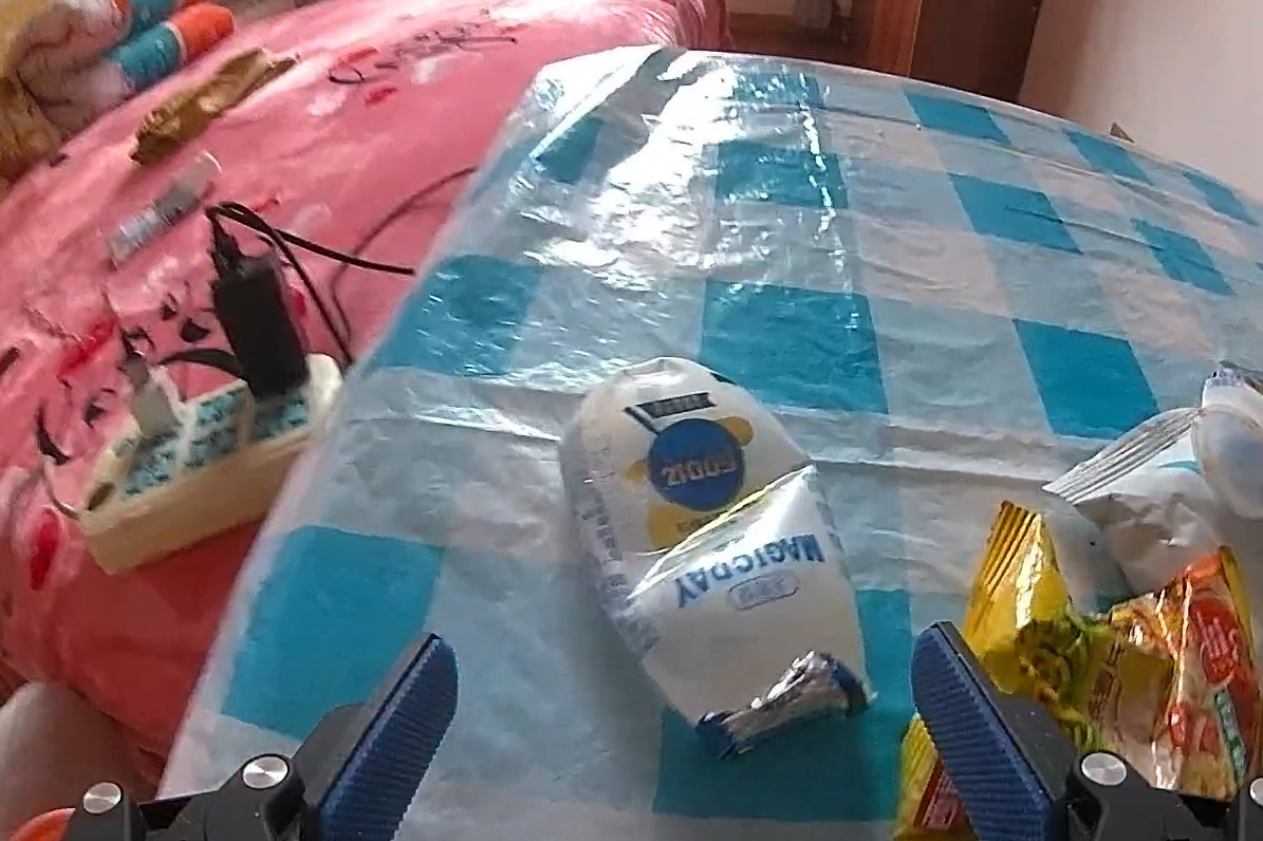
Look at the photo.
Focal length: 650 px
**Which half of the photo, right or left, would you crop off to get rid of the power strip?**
Left

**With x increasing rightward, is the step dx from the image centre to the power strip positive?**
No

